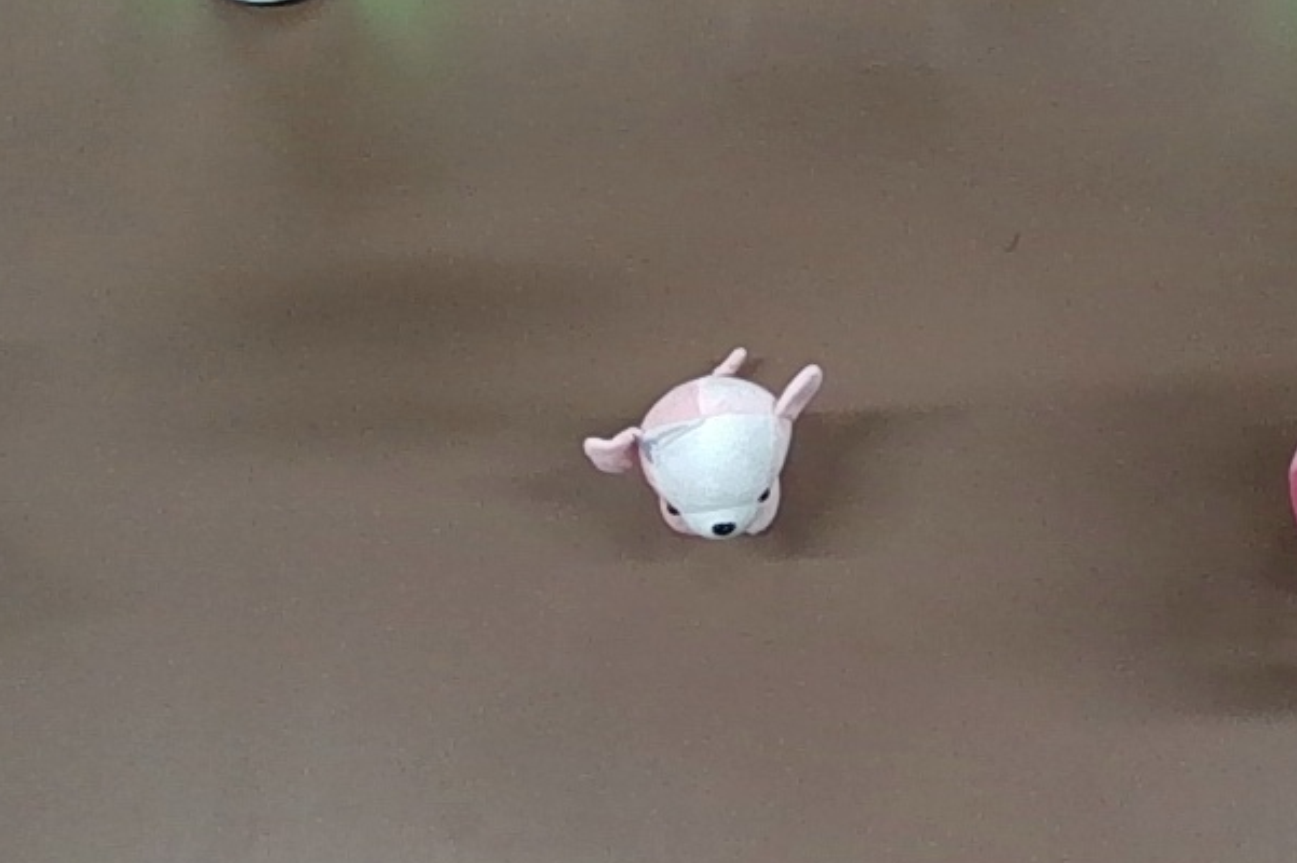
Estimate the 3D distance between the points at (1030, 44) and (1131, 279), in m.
0.243
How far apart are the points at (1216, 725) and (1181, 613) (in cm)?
8.6
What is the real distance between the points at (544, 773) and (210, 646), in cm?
28.0
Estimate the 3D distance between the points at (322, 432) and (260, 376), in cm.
7.5
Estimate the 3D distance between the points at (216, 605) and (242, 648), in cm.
4.3
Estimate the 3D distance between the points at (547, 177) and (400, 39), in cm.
20.3
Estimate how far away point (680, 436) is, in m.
0.954
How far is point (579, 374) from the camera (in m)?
1.161
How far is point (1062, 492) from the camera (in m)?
1.118
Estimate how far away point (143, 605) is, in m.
1.100
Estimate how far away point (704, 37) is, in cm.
126.9
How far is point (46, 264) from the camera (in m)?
1.201
